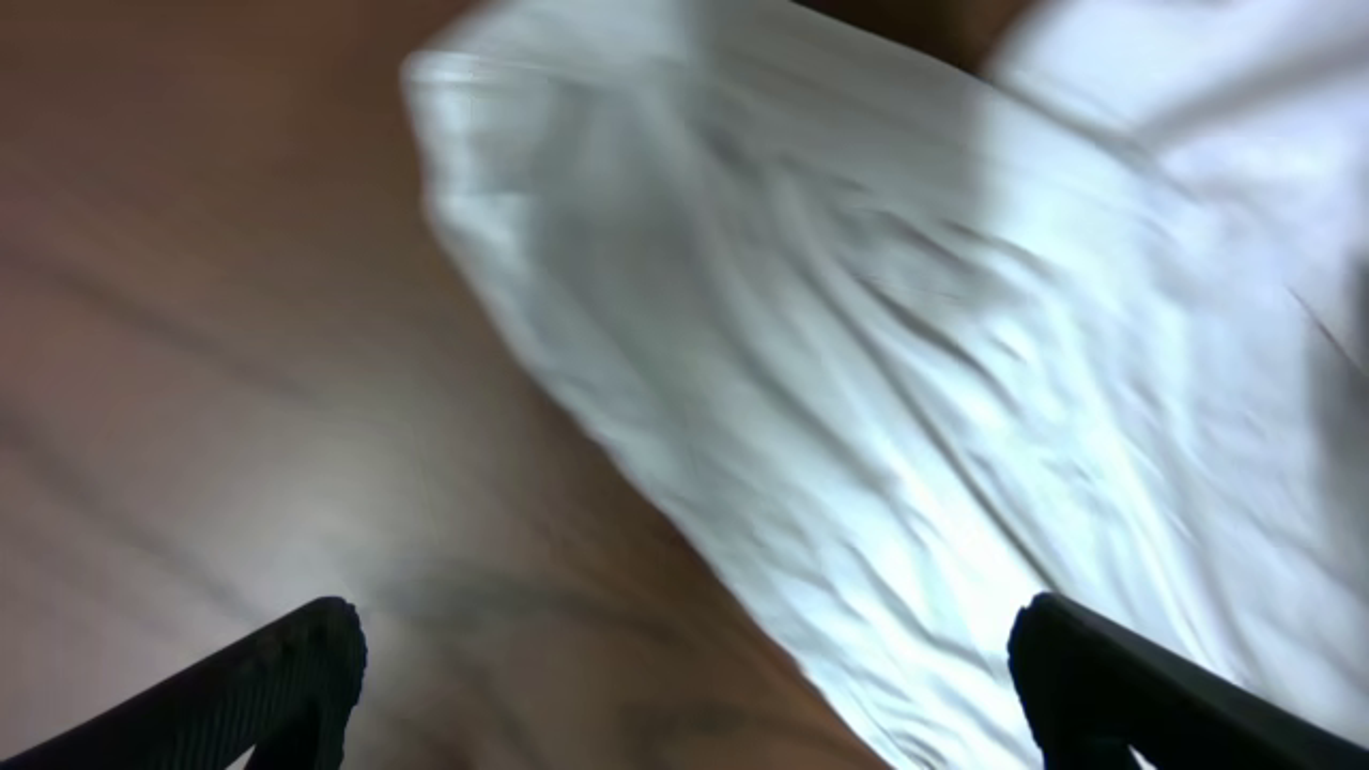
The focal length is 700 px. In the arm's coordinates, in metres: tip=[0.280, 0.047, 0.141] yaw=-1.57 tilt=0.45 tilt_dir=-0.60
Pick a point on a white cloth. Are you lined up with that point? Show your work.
White cloth: at (929, 311)
Spot straight below the gripper: (570, 443)
Gap right in the picture ≈ 0.137 m
Gap up in the picture ≈ 0.048 m
Picture right, in the arm's axes = (cos(yaw), sin(yaw)) = (cos(-1.57), sin(-1.57)) = (0.001, -1.000)
Picture up, in the arm's axes = (-sin(yaw), cos(yaw)) = (1.000, 0.001)
Move = gap right · picture right + gap up · picture up = 0.137 · (0.001, -1.000) + 0.048 · (1.000, 0.001) = (0.048, -0.137) m
Goal = tip + move = (0.280, 0.047) + (0.048, -0.137) = (0.328, -0.090) m
Distance to move = √(0.048² + (-0.137)²) = 0.145 m
Lined up (within 0.02 m)? 0.145 ≥ 0.02, so no
